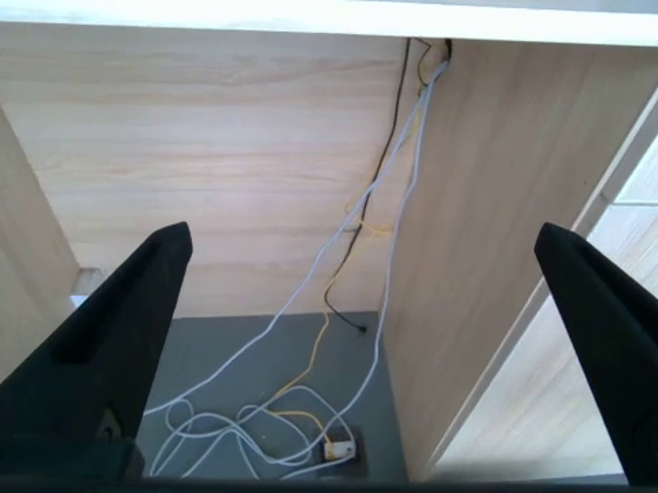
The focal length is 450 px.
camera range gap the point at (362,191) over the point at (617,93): 55.0cm
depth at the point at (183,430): 98.1cm
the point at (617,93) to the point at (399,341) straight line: 71.5cm
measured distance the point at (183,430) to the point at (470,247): 74.3cm
